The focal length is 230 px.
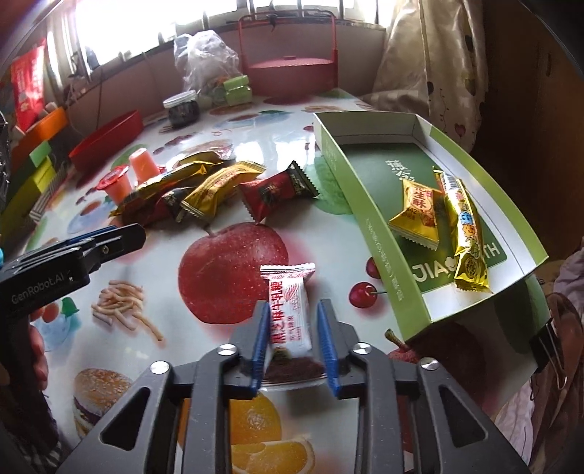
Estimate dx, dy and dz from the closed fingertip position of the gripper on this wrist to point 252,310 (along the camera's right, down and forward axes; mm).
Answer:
(-25, 2, 4)

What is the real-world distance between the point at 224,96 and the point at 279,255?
45.1 centimetres

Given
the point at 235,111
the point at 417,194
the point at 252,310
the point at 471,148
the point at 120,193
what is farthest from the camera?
the point at 471,148

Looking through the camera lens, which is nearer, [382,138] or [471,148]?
[382,138]

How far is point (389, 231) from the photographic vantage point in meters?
0.117

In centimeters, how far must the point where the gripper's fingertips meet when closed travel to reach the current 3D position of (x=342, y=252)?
5.4

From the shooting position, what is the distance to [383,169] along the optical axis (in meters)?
0.207

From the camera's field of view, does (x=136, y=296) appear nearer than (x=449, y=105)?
Yes

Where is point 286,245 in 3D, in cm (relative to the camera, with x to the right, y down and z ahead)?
(-0.3, -0.2, 16.1)

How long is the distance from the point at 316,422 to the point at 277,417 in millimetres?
21

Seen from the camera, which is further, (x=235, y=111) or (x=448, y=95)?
(x=448, y=95)

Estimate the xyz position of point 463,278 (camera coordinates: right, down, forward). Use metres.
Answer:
(0.112, 0.019, 0.113)

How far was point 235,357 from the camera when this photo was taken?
73 mm

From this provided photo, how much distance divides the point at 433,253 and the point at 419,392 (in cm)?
11.6

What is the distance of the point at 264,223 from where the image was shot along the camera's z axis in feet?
0.579

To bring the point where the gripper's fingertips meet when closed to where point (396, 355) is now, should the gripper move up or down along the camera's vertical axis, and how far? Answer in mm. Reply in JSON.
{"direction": "down", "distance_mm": 25}

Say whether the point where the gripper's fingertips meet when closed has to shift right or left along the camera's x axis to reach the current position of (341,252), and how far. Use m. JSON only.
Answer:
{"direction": "right", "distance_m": 0.034}

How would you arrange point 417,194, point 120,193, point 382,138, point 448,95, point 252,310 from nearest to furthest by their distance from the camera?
point 252,310 < point 417,194 < point 120,193 < point 382,138 < point 448,95

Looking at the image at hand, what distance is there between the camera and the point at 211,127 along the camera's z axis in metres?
0.324

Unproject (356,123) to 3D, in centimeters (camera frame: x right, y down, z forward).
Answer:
(8.2, -15.5, 24.0)

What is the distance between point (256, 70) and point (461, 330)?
21.84 inches

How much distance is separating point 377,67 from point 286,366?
868 millimetres

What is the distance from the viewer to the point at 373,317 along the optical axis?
124mm

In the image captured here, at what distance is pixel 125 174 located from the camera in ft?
0.622

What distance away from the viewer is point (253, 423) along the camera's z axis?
0.092 meters

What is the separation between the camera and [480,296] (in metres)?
0.115

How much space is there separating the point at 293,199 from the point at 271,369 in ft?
0.452
